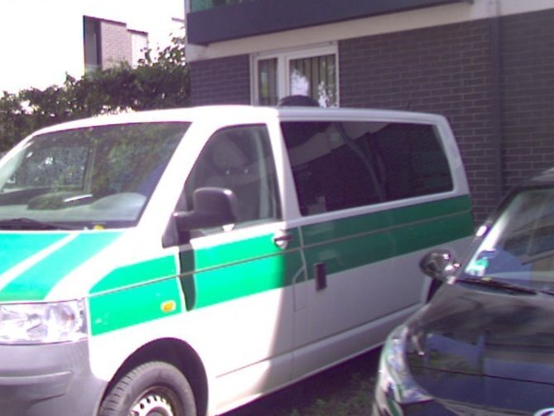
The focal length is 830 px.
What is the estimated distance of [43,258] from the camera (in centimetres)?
363

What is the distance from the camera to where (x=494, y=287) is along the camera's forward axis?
152 inches

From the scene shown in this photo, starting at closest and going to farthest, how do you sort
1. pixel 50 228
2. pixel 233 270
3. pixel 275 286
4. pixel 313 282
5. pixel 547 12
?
1. pixel 50 228
2. pixel 233 270
3. pixel 275 286
4. pixel 313 282
5. pixel 547 12

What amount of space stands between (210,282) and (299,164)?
3.78ft

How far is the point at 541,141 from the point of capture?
31.9 ft

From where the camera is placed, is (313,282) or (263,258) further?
(313,282)

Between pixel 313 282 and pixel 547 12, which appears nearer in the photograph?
pixel 313 282

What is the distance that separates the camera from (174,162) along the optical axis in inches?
165

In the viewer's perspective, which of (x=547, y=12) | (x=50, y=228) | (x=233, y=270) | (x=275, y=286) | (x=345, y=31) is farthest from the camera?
(x=345, y=31)

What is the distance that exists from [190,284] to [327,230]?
1.36 metres

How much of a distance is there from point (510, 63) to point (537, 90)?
452 mm

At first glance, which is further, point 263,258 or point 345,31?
point 345,31

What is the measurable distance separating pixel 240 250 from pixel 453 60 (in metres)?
6.49

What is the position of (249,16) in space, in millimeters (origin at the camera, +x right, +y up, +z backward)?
(-383, 2497, -11116)

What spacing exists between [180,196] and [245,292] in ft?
2.26

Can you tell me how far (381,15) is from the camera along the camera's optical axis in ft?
34.7

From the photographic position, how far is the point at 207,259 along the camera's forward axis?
4182 mm

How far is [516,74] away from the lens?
983 cm

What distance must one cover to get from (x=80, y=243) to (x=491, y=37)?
731 cm

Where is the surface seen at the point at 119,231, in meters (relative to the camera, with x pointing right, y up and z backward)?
(-0.73, -0.11, -3.79)

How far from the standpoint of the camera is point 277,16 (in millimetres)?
10815

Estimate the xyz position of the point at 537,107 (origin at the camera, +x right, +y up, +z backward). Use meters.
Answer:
(2.88, 1.10, -9.95)

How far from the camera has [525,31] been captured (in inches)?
393
